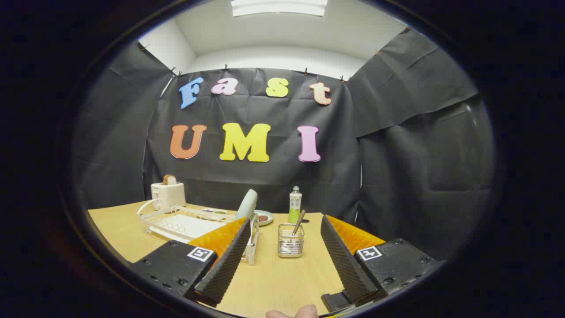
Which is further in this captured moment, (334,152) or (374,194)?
(334,152)

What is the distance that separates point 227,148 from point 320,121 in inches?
29.46

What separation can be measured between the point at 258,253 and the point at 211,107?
1128 mm

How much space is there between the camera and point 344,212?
0.96 metres

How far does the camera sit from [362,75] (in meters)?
0.93

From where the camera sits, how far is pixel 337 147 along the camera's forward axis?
3.482ft

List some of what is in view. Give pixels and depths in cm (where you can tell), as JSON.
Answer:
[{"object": "brown-handled spoon", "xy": [298, 223], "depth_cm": 38.6}, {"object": "small wire basket", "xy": [290, 240]}, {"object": "white dish rack", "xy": [185, 223], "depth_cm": 43.5}, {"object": "pale green plate", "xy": [247, 204]}, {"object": "green bottle", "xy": [295, 204], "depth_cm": 64.8}, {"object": "white toaster", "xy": [168, 194], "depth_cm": 51.7}]

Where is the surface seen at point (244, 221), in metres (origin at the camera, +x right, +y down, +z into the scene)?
(-0.044, 0.070, 0.132)

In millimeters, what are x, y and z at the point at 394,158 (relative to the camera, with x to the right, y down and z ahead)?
(664, -24, 685)

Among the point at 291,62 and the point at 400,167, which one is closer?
the point at 400,167

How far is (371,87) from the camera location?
2.809 ft

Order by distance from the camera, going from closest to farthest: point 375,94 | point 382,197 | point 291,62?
point 382,197 < point 375,94 < point 291,62

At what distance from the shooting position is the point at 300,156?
1.01 meters

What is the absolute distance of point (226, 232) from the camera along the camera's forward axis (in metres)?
0.10

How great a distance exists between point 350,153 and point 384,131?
0.35 m

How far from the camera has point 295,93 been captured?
1.10m

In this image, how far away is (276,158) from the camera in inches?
39.26

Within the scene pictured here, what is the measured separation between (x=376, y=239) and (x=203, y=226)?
61.0 cm
